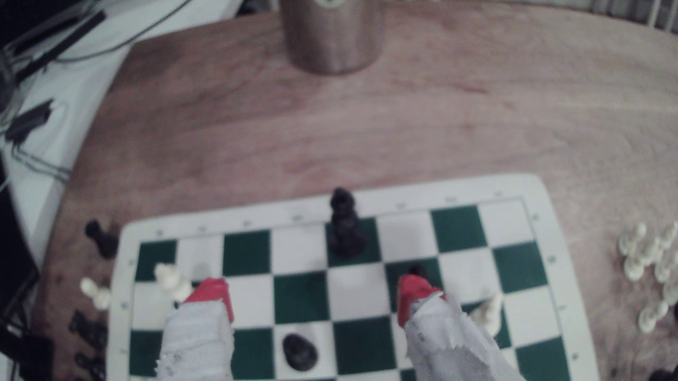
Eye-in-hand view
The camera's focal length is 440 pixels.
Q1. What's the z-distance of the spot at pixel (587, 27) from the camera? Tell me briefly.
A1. Roughly 46.9 centimetres.

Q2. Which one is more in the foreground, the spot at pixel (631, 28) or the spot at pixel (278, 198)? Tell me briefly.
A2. That would be the spot at pixel (278, 198).

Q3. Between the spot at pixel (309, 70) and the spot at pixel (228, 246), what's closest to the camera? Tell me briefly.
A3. It's the spot at pixel (228, 246).

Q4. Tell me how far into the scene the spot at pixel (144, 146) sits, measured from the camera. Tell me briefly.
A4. 37.1 centimetres from the camera.

